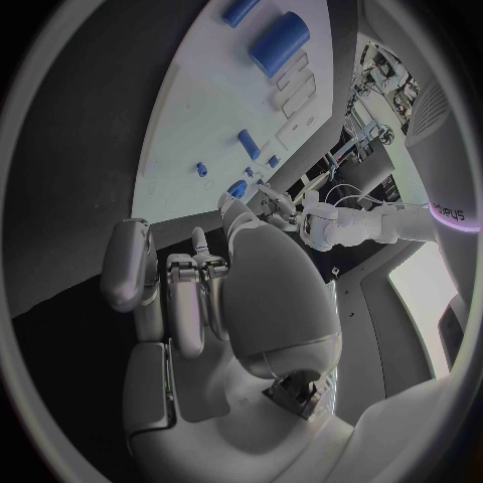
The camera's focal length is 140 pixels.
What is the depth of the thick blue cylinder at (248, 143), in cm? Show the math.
True size ≈ 3.9 cm
Edge pixels: (241, 132), (257, 157)
Size in pixels = sqrt((257 - 241)^2 + (157 - 132)^2) = 30 px
Distance from the camera = focal length * true size / size in pixels = 140 * 3.9 / 30 = 18.2 cm
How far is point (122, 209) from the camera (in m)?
0.159
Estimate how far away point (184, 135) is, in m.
0.124
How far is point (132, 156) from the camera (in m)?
0.116
